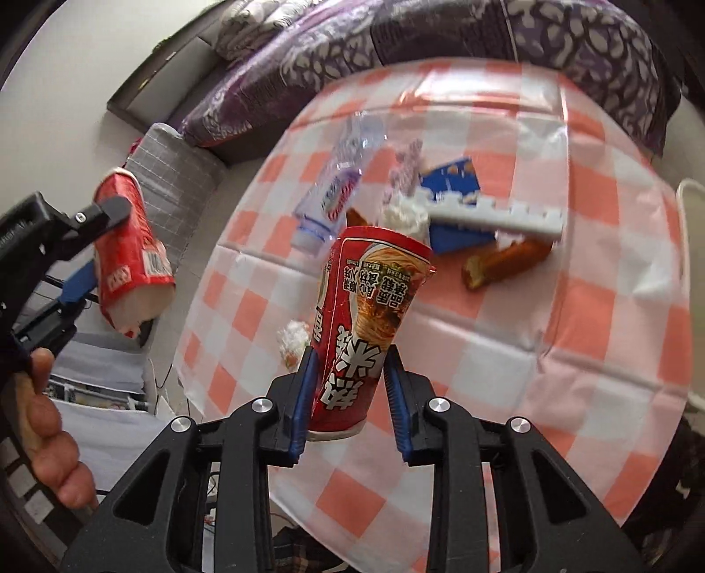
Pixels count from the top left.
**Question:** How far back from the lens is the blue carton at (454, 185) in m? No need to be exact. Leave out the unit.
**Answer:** 0.22

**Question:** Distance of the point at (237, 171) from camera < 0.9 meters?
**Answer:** No

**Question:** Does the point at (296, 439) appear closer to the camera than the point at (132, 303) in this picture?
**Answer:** Yes

